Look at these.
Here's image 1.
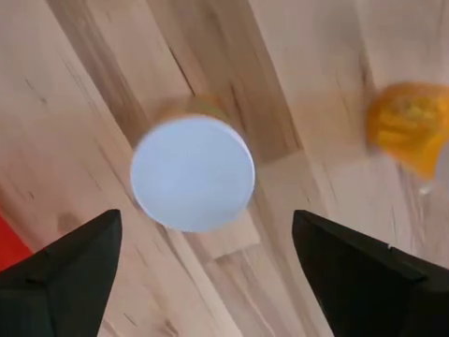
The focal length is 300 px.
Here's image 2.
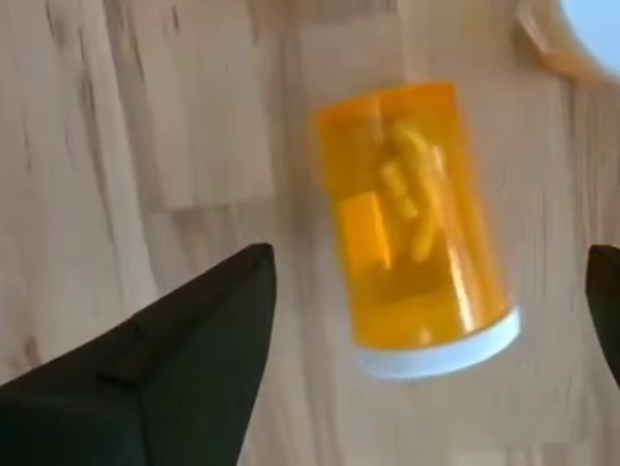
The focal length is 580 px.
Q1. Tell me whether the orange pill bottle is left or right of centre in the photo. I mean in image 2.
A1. right

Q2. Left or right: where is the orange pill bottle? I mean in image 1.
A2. right

